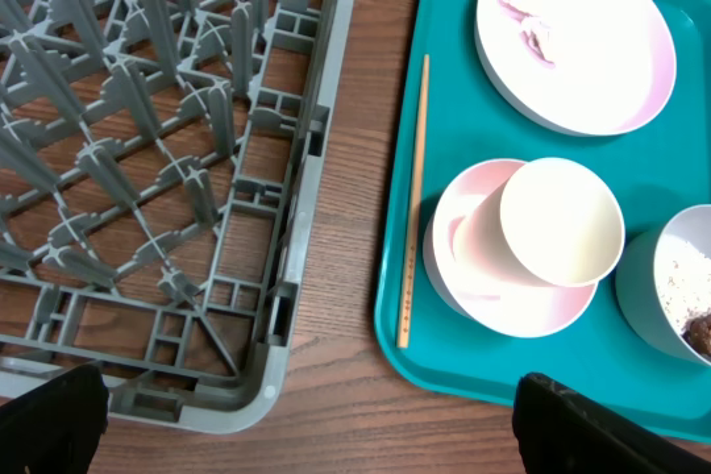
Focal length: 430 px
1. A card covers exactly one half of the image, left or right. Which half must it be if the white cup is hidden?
right
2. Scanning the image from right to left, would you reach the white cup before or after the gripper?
before
